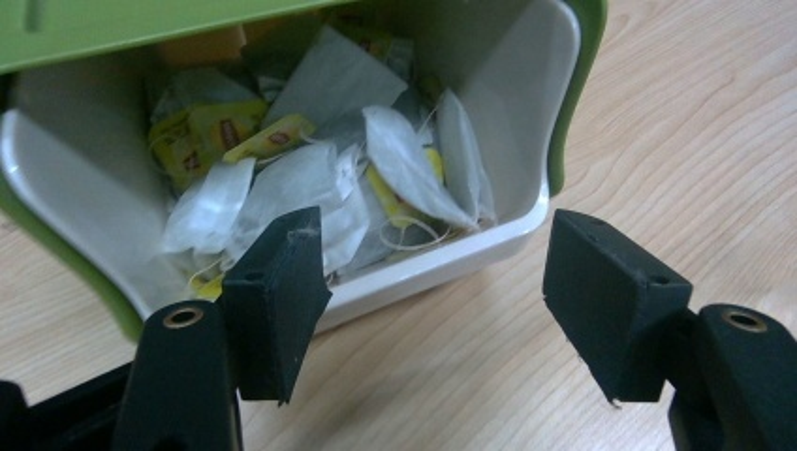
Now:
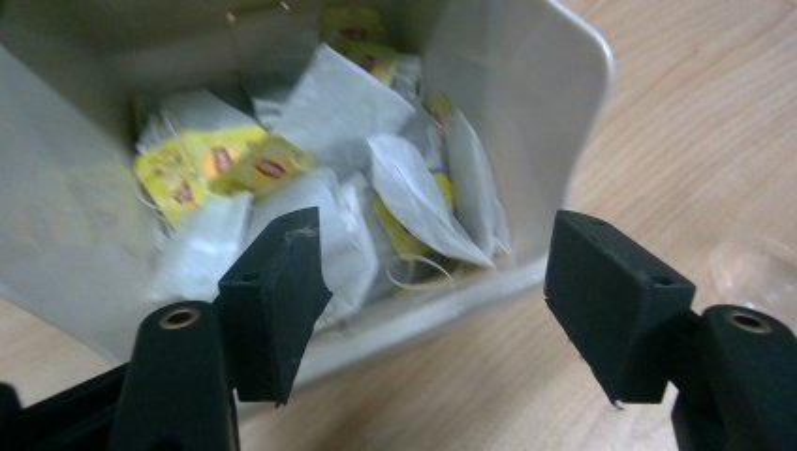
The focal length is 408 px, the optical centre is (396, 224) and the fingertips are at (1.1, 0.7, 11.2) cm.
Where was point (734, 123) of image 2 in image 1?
[776, 158]
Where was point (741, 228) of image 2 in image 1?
[789, 276]
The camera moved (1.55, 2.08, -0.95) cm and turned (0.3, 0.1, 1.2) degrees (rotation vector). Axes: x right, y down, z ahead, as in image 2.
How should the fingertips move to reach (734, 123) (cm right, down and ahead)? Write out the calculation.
Same point in image 1: (776, 158)
Lens distortion: small
Corrected for the turn = (776, 158) rotated by (-0.3, -0.1, -1.2) degrees = (773, 152)
Disparity in x = 773 - 734 = 39 px
Pixels from centre = 773 - 396 = 377 px
Depth = (focal length * move right - pixels from centre * move ahead) / disparity = (408 * 1.55 - 377 * (-0.95)) / 39 = (632.4 - (-358.15)) / 39 = 990.55 / 39 = 25.4 cm
Right of the camera ~ 21.3 cm
Down from the camera ~ -6.4 cm
From the fingertips = (right, down, depth) - fingertips = (21.3, -6.4, 25.4) - (1.1, 0.7, 11.2) = (20.2, -7.1, 14.2) cm
If I closed now, would that point be between the fingertips? no
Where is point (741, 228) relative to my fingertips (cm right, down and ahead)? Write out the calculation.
Same point in image 1: (789, 276)
Lens distortion: small
Corrected for the turn = (789, 276) rotated by (-0.3, -0.1, -1.2) degrees = (789, 270)
Disparity in x = 789 - 741 = 48 px
Pixels from centre = 789 - 396 = 393 px
Depth = (focal length * move right - pixels from centre * move ahead) / disparity = (408 * 1.55 - 393 * (-0.95)) / 48 = (632.4 - (-373.35)) / 48 = 1005.75 / 48 = 21.0 cm
Right of the camera ~ 18.0 cm
Down from the camera ~ 0.2 cm
From the fingertips = (right, down, depth) - fingertips = (18.0, 0.2, 21.0) - (1.1, 0.7, 11.2) = (16.9, -0.5, 9.8) cm
If I closed now, would that point be between the fingertips? no
